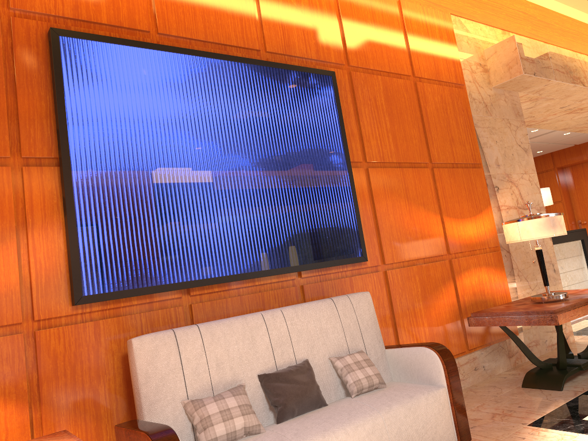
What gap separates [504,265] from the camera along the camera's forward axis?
4.83 meters

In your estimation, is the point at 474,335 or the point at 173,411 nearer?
the point at 173,411

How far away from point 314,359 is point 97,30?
224 centimetres

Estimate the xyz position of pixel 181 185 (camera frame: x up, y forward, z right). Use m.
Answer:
(0.09, 2.93, -0.65)

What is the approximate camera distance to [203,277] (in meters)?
2.89

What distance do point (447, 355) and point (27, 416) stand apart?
2.19m

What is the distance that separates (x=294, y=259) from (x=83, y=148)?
4.70ft

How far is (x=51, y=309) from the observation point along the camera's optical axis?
8.04ft

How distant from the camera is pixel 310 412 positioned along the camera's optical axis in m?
2.66

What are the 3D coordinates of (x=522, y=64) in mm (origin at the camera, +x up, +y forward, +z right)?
(1372, 5128, 2300)

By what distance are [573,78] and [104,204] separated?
5.39 m

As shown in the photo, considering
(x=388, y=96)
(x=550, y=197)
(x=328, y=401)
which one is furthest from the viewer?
(x=550, y=197)

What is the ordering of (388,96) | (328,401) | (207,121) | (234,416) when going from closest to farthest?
(234,416), (328,401), (207,121), (388,96)

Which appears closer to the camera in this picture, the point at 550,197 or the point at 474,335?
the point at 474,335

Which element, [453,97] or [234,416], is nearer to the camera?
[234,416]

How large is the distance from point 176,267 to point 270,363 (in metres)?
0.73

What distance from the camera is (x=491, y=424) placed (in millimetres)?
3214

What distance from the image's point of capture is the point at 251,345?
8.91 feet

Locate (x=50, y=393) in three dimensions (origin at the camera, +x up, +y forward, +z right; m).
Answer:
(-0.90, 2.37, -1.14)

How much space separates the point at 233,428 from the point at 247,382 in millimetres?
311

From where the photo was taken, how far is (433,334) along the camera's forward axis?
13.1ft

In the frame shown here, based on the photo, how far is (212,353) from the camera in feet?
8.47

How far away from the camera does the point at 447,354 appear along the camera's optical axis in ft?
9.69
